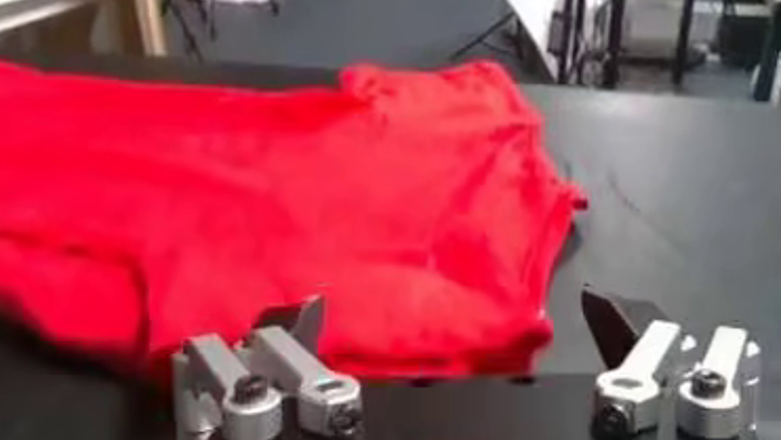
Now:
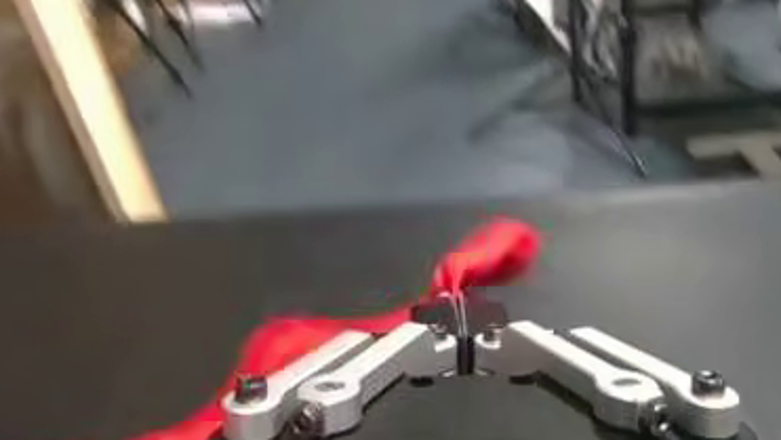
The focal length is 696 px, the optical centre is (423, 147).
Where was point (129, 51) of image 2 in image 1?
hidden
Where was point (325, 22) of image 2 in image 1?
[336, 19]
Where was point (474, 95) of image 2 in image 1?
hidden
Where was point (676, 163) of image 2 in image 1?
hidden
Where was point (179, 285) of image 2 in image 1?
[270, 89]
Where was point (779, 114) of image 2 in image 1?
hidden
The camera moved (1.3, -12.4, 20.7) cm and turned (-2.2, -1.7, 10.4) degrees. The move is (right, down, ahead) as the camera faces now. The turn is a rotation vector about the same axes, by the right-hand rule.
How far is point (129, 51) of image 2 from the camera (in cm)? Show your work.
Match in image 1: hidden, so can't triangulate
Estimated depth ≈ 378.5 cm
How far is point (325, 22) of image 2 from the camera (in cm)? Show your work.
Match in image 1: (336, 19)
Lens distortion: small
With the camera's turn undone = (336, 19) rotated by (2.2, 1.7, -10.4) degrees = (332, 8)
Disparity in y = 8 − 22 = -14 px
Pixels from centre = 8 − 147 = -139 px
Depth = (focal length × move down − pixels from centre × move ahead) ÷ disparity = (696 × (-12.4) − (-139) × 20.7) ÷ (-14) = (-8630.4 − (-2877.3)) ÷ (-14) = -5753.1 ÷ (-14) = 410.9 cm
